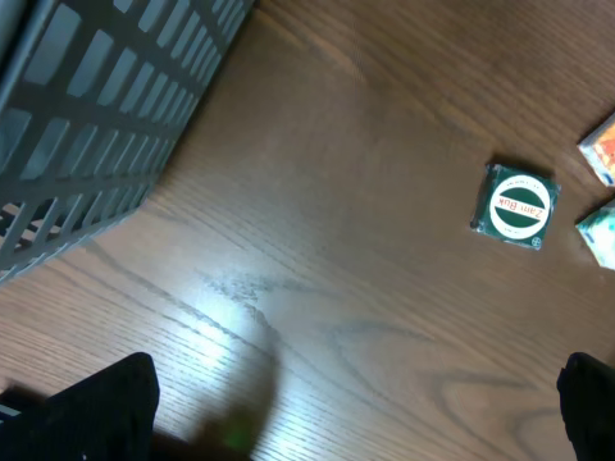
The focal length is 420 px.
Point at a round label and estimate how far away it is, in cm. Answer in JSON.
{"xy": [522, 200], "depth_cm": 36.3}
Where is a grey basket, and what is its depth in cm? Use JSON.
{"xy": [105, 65], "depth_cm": 17.0}
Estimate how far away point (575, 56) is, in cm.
37.8
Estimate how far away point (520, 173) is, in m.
0.362
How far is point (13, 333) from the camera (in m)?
0.366
